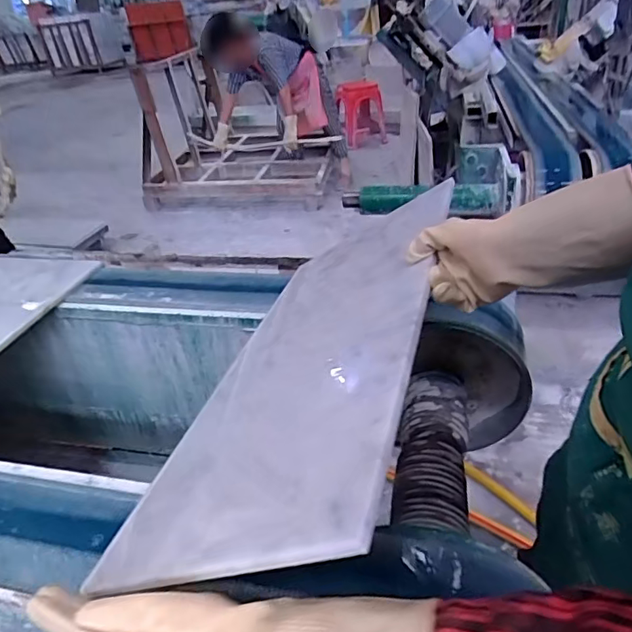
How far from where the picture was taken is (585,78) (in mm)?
2120

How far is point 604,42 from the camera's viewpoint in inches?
81.28

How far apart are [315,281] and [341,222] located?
213.1 centimetres

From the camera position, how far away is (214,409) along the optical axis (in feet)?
1.920

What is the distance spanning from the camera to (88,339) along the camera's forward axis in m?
0.912

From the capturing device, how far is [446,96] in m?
2.671

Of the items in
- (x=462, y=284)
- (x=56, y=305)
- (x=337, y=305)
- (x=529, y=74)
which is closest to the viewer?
(x=462, y=284)

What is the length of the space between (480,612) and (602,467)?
169 mm

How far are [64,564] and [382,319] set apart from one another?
36.6cm

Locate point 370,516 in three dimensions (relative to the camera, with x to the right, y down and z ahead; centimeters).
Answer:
(3.1, 11.4, 29.5)

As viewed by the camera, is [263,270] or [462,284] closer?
[462,284]

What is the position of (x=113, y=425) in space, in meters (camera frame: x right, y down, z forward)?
(-0.399, 0.216, 1.019)

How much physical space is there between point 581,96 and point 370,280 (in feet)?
6.608

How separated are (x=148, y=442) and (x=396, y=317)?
0.707m

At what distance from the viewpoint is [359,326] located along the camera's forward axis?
0.516 meters

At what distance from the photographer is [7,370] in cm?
97.1

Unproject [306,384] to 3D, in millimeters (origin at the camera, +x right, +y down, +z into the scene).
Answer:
(-9, 64, 483)

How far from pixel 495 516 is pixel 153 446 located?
822 mm

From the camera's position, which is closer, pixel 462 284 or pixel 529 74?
pixel 462 284

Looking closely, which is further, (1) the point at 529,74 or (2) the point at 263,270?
(1) the point at 529,74

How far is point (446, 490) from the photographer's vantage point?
0.636 metres

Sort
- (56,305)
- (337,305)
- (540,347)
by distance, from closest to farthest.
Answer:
(337,305)
(56,305)
(540,347)

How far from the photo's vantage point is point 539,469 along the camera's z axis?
137.1cm
